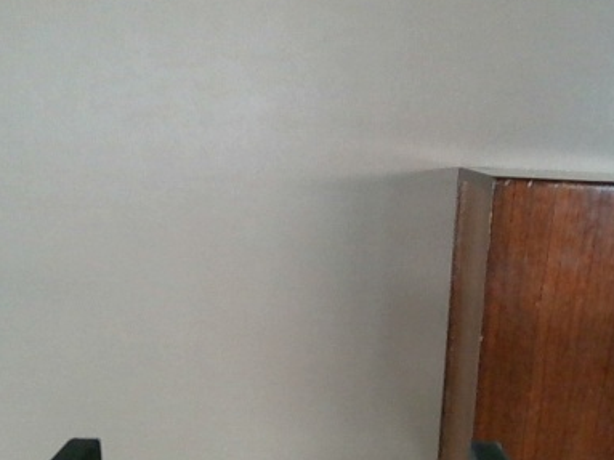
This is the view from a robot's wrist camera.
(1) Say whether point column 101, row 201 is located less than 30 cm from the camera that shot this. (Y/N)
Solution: N.
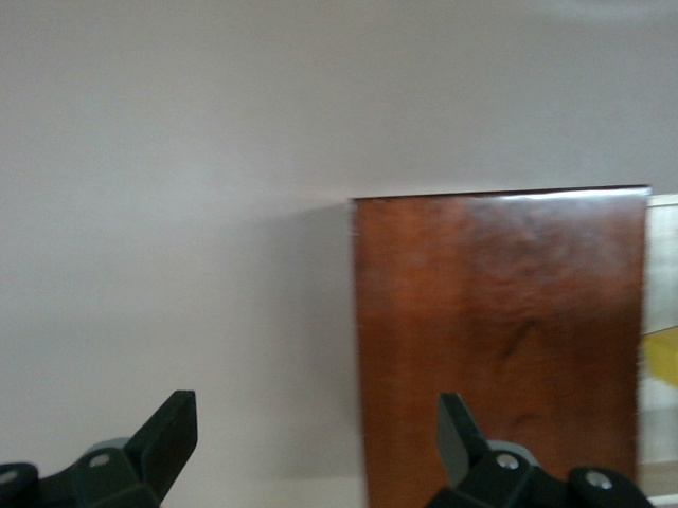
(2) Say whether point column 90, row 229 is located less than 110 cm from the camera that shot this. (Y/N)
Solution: Y.
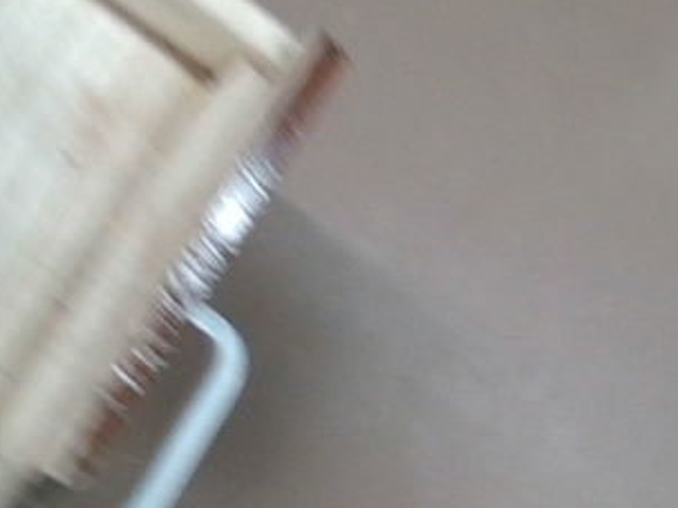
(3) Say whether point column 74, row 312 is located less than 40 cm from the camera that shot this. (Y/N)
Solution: Y.
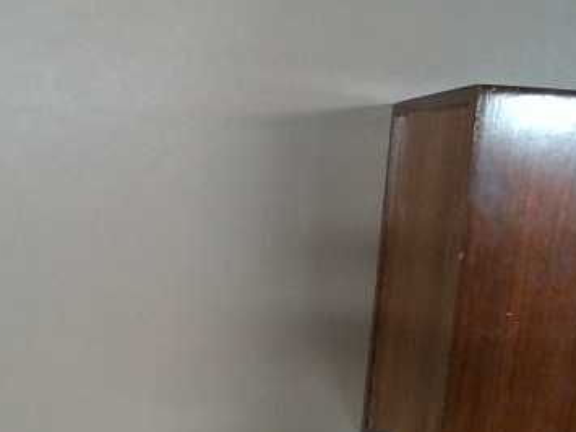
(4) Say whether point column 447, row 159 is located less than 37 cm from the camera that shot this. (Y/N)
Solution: N.
